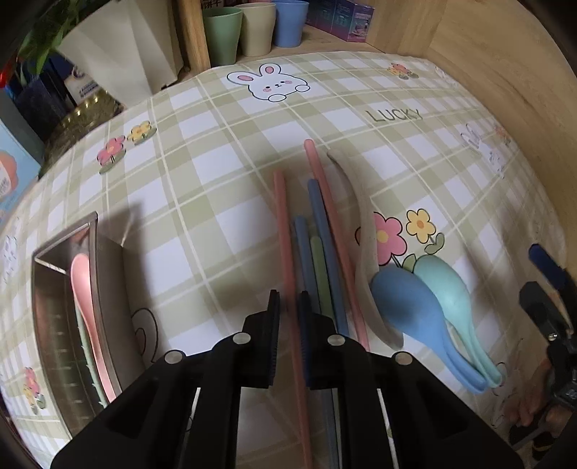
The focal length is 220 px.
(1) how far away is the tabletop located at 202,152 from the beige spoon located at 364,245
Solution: approx. 0.149 m
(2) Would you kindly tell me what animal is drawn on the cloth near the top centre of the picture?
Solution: A white bunny
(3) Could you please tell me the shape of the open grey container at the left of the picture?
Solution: Long and rectangular
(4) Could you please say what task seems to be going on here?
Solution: The gripper seems to be picking up chopsticks and spoons, perhaps to sort them into the container.
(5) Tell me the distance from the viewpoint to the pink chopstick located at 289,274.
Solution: approx. 0.136 m
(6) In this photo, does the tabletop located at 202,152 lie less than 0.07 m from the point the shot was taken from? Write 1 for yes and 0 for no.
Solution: 0
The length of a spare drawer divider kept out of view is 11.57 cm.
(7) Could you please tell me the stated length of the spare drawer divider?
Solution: 11.57 cm
